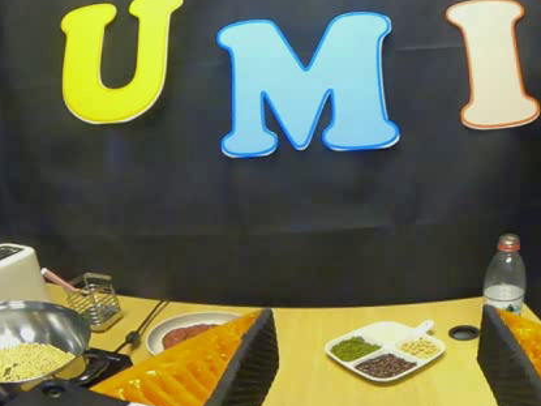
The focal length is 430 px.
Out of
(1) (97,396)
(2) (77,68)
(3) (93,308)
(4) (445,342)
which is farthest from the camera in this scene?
(2) (77,68)

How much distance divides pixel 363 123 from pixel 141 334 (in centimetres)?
63.7

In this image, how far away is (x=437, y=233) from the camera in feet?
2.622

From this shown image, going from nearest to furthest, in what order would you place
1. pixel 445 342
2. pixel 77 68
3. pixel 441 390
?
pixel 441 390 < pixel 445 342 < pixel 77 68

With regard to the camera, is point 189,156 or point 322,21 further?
point 189,156

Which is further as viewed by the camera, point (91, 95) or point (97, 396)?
point (91, 95)

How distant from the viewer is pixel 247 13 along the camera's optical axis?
807mm

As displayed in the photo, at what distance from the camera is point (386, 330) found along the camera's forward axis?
68.0cm

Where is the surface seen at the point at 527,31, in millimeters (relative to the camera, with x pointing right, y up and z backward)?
(524, 398, -685)

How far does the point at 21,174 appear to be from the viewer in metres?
0.937

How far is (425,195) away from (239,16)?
576mm

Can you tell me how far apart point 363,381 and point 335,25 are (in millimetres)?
736

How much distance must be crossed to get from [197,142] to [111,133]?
0.716 feet

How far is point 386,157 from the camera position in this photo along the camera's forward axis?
0.797m

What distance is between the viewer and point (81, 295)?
2.500 ft

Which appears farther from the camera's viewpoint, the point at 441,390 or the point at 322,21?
the point at 322,21

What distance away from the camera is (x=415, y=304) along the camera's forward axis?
79.3cm

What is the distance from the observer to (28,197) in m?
0.949

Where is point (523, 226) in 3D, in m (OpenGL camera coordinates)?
(0.514, -0.072, -0.757)

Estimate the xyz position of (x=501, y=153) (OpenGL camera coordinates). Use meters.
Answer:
(0.458, 0.104, -0.743)

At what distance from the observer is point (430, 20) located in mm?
729

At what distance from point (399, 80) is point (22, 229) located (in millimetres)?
997

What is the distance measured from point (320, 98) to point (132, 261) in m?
0.602
